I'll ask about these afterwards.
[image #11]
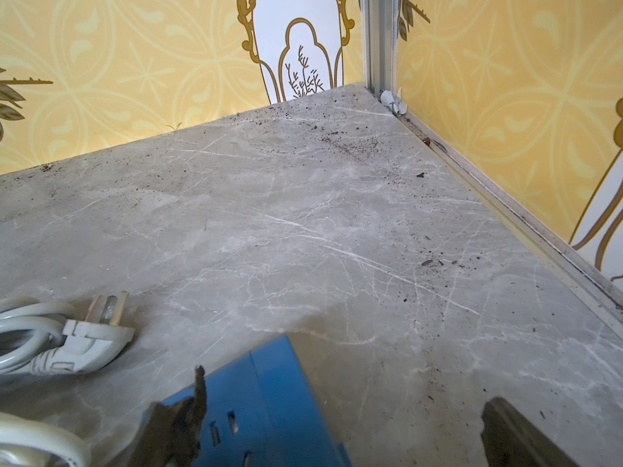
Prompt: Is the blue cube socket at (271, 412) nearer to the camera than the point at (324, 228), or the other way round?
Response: the blue cube socket at (271, 412)

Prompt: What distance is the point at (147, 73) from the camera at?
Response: 0.400m

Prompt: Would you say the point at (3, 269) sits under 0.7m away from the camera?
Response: yes

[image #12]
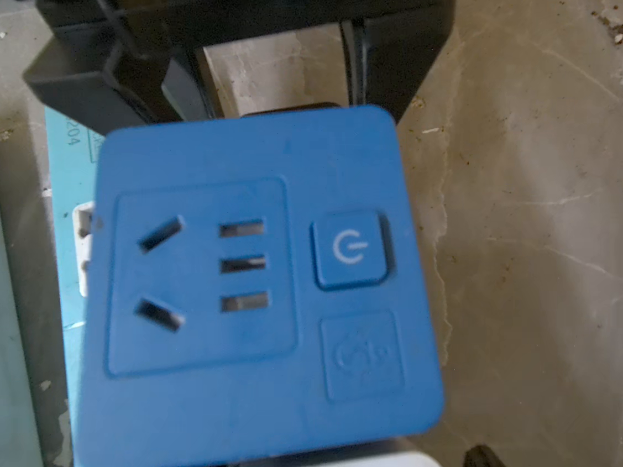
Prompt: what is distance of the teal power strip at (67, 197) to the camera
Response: 0.150m

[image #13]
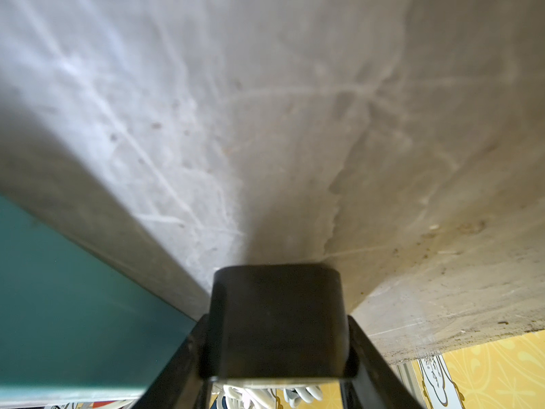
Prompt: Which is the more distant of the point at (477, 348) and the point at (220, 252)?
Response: the point at (477, 348)

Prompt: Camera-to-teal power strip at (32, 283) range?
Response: 0.051m

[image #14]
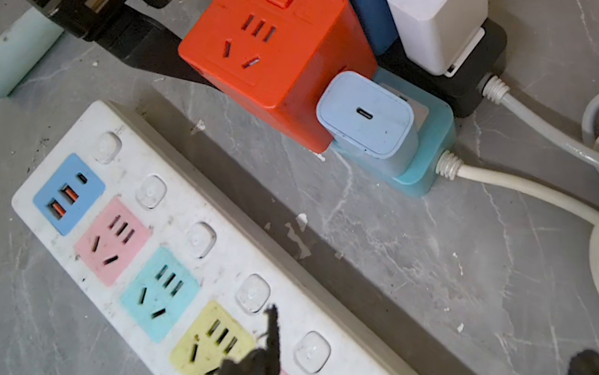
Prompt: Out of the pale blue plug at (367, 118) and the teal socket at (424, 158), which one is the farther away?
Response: the teal socket

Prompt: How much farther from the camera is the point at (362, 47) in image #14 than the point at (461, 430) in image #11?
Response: 0.064m

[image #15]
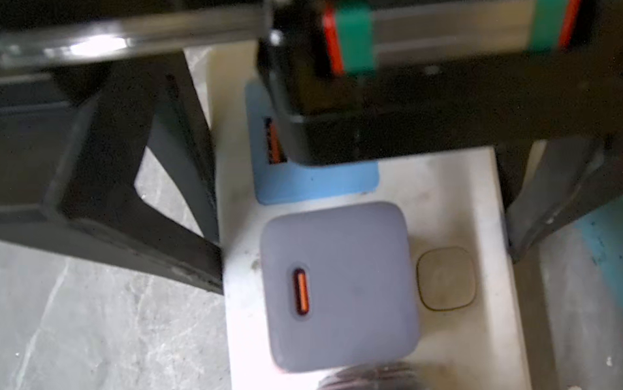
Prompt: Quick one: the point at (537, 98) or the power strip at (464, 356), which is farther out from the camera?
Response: the power strip at (464, 356)

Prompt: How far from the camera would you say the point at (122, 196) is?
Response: 0.087m

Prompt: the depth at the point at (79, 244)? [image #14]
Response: 0.280m

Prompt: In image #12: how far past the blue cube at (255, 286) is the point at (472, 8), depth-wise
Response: 0.131m

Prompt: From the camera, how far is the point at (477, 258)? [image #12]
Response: 0.154m

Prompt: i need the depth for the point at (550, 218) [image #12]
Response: 0.156m

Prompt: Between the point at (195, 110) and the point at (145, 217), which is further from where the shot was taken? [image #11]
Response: the point at (195, 110)

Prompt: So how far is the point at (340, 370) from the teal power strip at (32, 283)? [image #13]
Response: 0.082m

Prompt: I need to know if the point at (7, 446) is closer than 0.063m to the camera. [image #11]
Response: no

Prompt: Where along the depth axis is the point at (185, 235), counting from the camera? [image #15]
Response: 0.107m

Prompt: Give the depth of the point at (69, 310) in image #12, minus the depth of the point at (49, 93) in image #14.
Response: -0.214m

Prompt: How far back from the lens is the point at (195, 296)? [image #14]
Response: 0.249m

